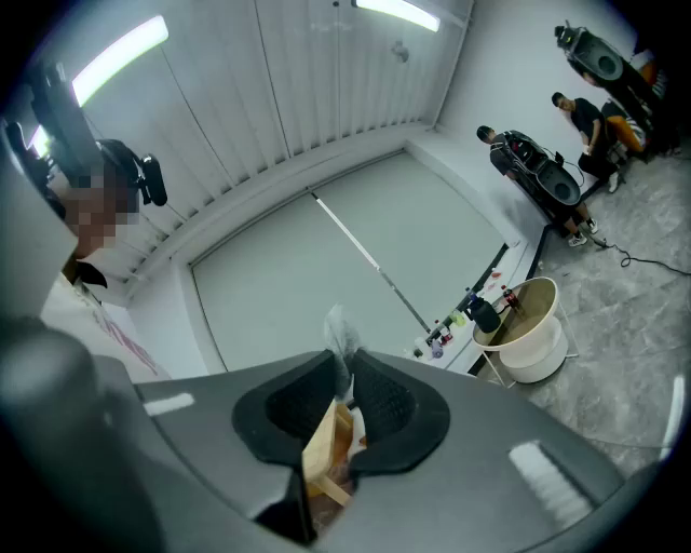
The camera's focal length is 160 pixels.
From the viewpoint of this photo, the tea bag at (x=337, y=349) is 10 centimetres away.
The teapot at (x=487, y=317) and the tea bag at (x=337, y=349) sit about 106 centimetres from each other.
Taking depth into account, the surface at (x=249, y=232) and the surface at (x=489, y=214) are 307 centimetres apart.
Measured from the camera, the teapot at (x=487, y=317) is 75 centimetres away.
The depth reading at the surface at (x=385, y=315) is 139 centimetres.
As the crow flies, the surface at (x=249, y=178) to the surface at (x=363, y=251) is 159 centimetres.
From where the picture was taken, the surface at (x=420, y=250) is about 162 centimetres away.
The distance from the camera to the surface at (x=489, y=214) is 173 centimetres.
